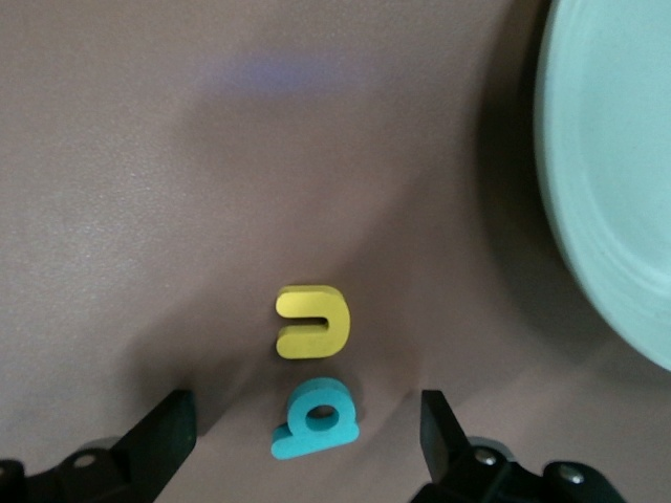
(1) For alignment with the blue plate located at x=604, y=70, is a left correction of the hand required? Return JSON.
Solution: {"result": false}
